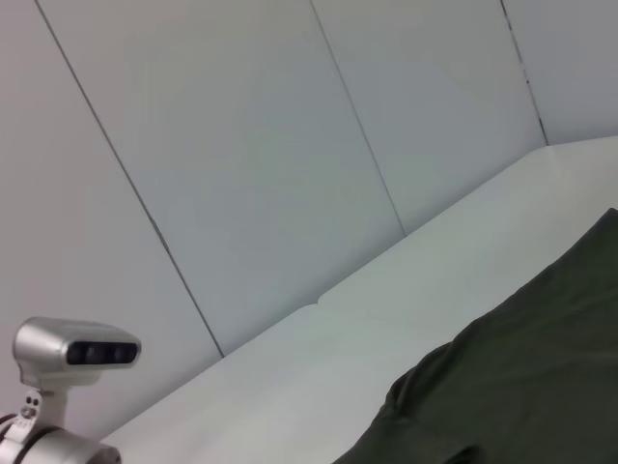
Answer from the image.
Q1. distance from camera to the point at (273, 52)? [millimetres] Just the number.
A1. 908

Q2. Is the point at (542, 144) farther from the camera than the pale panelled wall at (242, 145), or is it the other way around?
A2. point at (542, 144)

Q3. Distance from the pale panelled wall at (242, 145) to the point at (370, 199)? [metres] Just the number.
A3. 0.252

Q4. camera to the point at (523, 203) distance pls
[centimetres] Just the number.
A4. 93.0

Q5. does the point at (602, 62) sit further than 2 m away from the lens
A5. No

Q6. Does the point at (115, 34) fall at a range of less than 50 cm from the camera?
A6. No

